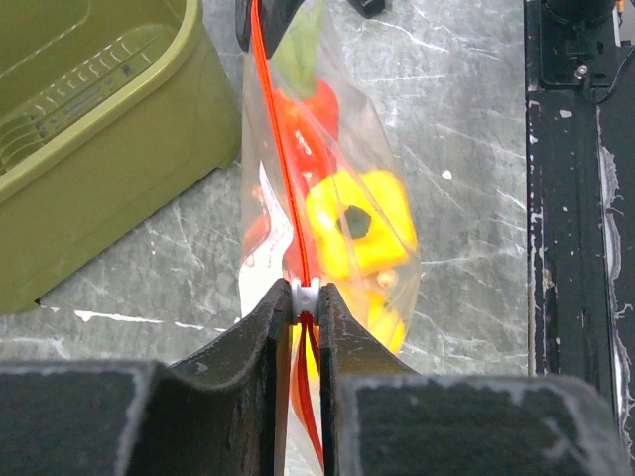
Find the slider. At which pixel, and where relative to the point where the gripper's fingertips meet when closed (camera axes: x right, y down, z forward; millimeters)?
(304, 295), offset (-1, -1, -15)

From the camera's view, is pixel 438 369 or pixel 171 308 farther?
pixel 171 308

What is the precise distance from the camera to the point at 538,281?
0.36 meters

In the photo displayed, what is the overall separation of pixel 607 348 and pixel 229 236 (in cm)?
34.6

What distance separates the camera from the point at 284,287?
136mm

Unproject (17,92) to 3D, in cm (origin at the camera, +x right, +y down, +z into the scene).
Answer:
(-35.2, -17.0, 50.6)

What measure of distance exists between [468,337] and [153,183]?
0.31 m

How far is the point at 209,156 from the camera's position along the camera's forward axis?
1.379 feet

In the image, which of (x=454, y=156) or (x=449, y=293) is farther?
(x=454, y=156)

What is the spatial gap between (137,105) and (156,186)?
10.6 cm

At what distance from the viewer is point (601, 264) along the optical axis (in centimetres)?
35.4

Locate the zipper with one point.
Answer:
[279,149]

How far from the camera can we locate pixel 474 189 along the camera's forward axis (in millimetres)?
400

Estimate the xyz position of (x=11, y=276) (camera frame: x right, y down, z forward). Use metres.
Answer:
(-0.265, 0.033, 0.373)

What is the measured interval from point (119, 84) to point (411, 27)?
1.130 ft

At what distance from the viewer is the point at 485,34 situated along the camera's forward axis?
0.46 m

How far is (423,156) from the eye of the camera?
0.42m

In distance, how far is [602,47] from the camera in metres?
0.41

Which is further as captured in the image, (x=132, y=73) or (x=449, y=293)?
(x=132, y=73)
